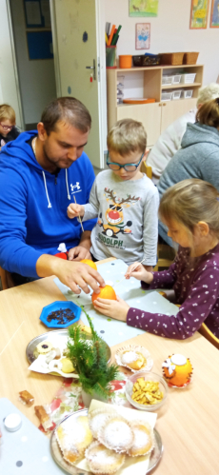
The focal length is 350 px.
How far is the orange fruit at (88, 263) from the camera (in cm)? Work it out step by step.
Edges: (80, 260), (97, 269)
Real size: about 7.0 cm
Apparent size = sqrt((97 - 80)^2 + (269 - 260)^2) = 19 px
Depth = focal length * real size / apparent size = 350 * 7.0 / 19 = 128.9 cm
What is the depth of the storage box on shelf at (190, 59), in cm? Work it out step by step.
Edges: (183, 58), (197, 58)
Real size: about 20.3 cm
Apparent size = 197 - 183 = 14 px
Depth = focal length * real size / apparent size = 350 * 20.3 / 14 = 507.5 cm
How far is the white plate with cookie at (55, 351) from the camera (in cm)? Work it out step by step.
Edges: (29, 370), (74, 370)
Real size: about 12.1 cm
Apparent size = 74 - 29 = 45 px
Depth = focal length * real size / apparent size = 350 * 12.1 / 45 = 94.1 cm
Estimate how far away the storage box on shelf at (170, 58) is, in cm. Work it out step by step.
Edges: (160, 58), (183, 58)
Real size: about 30.5 cm
Apparent size = 183 - 160 = 23 px
Depth = focal length * real size / apparent size = 350 * 30.5 / 23 = 464.1 cm
